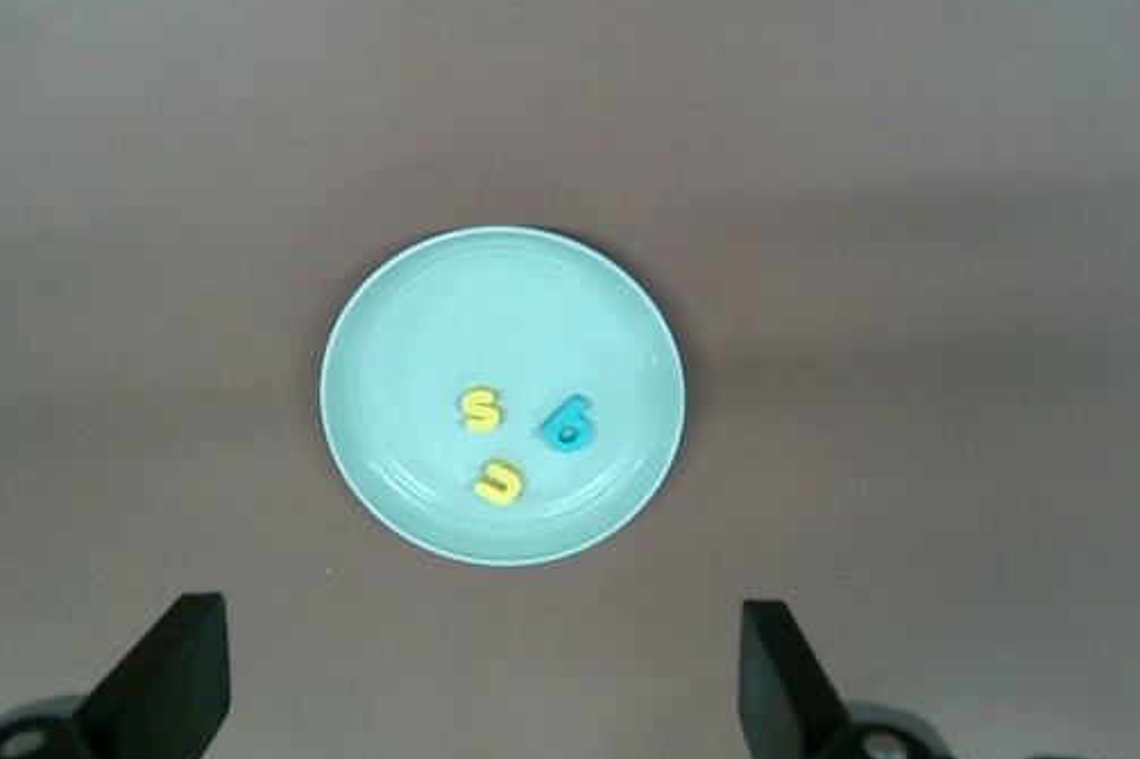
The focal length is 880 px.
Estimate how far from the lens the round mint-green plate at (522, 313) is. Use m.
0.483 m
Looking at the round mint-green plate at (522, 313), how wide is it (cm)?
19.7 cm
